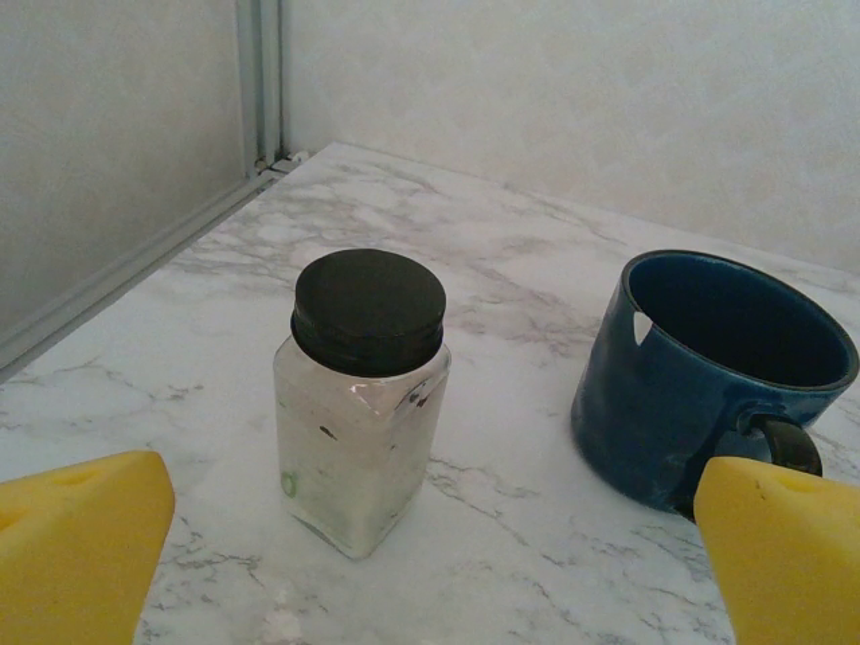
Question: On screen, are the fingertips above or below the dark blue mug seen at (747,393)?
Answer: below

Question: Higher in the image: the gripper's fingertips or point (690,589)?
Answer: the gripper's fingertips

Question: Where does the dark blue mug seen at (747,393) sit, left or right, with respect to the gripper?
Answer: right

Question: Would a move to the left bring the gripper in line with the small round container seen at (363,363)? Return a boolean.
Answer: true

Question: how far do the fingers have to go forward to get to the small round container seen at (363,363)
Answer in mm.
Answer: 45

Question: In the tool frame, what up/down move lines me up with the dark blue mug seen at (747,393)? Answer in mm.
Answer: 34 down

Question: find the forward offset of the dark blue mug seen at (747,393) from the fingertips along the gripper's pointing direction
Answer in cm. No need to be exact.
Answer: 7

